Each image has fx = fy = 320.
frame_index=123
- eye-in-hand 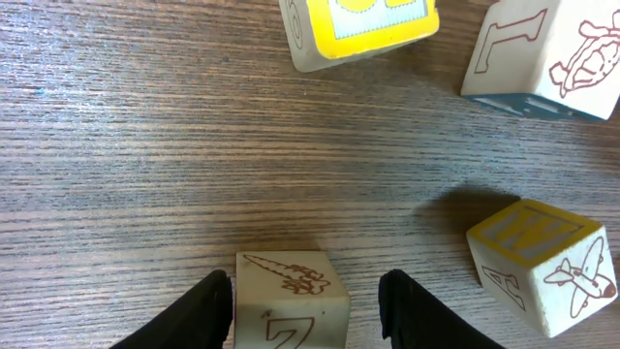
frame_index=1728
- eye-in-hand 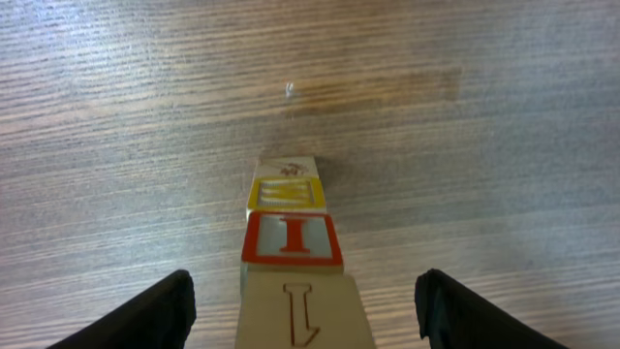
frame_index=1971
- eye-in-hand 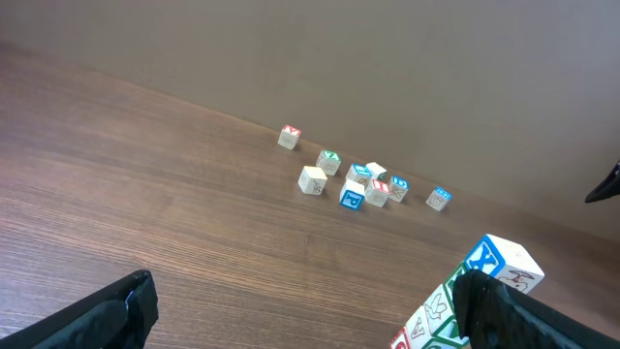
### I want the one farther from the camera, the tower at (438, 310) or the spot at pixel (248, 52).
the spot at pixel (248, 52)

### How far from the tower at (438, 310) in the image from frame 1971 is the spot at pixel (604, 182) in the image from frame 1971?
My estimate is 344 millimetres.

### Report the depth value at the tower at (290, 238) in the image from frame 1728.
The camera is 98 millimetres from the tower at (290, 238) in the image from frame 1728.

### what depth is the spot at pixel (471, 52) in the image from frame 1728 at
About 156 millimetres.

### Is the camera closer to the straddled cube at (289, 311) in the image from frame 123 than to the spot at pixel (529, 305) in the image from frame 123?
Yes

